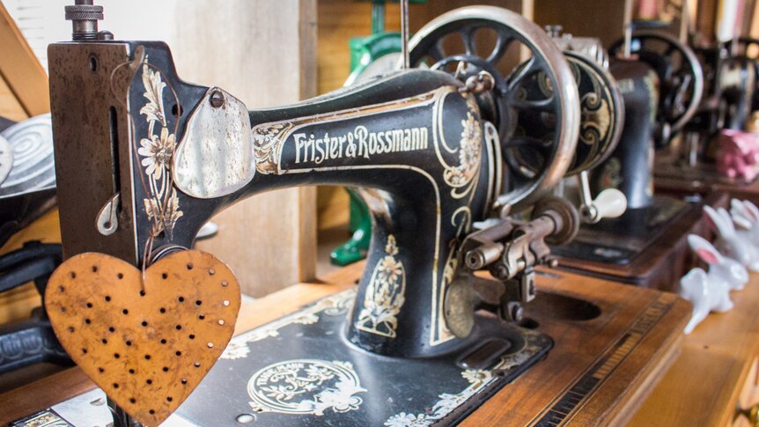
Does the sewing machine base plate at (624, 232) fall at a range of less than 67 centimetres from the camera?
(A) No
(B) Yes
(A)
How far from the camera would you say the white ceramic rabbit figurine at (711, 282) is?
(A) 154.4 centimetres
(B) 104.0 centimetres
(B)
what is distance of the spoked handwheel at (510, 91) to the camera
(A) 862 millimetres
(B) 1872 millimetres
(A)
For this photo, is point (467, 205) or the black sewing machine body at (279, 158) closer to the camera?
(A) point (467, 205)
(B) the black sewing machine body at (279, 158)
(B)
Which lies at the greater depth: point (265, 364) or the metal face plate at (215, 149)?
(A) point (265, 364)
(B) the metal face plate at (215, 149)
(A)
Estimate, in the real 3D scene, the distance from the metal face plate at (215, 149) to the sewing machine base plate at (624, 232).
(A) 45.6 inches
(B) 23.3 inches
(B)
